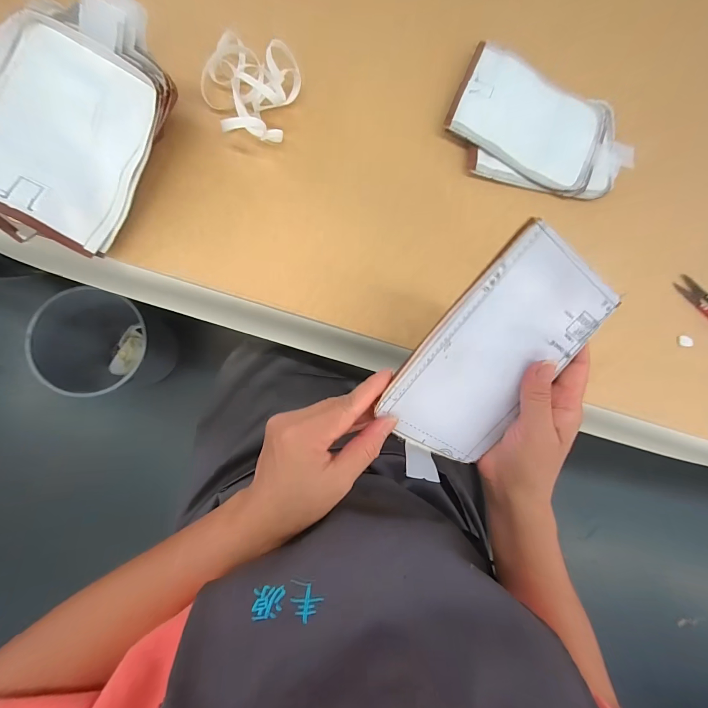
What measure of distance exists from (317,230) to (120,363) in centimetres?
91.6

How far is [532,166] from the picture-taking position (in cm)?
39.8

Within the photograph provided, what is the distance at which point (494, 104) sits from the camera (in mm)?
388

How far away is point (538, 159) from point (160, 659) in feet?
1.813

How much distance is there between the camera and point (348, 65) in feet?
1.257

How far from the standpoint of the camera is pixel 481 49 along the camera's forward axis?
0.390 m

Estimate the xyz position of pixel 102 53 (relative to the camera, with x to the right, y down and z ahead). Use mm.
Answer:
(-228, -272, 300)

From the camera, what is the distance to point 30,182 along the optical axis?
0.947 ft

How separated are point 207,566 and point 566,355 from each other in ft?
0.995

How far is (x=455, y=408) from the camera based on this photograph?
274 millimetres

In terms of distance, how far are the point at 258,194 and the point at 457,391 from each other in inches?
12.02

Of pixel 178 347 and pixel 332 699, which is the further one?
pixel 178 347

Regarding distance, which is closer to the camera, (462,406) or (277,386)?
(462,406)

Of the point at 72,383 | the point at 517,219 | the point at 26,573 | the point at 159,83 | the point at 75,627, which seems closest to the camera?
the point at 75,627

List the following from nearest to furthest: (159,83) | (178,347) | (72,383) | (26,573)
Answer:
(159,83), (72,383), (178,347), (26,573)

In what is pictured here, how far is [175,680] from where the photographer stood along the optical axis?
0.147 m

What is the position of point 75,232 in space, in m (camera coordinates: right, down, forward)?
(-0.257, -0.113, 0.306)

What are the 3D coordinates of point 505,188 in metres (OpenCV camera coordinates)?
(0.183, -0.201, 0.401)

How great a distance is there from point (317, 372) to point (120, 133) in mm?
332

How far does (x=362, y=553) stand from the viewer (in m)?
0.223

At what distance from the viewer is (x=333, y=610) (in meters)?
0.185

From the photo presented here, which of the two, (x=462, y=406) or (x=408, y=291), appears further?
(x=408, y=291)

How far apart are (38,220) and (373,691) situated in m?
0.416
